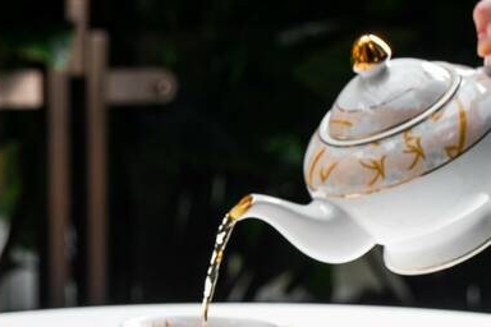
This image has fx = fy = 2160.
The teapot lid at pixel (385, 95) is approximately 0.1 m in width.
